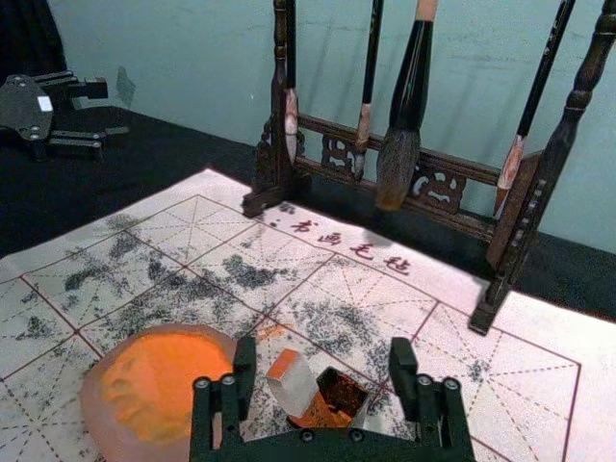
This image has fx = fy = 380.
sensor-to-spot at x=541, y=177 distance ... 249mm
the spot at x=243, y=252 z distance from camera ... 361mm
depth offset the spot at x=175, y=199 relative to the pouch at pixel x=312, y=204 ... not in frame
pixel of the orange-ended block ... x=296, y=384
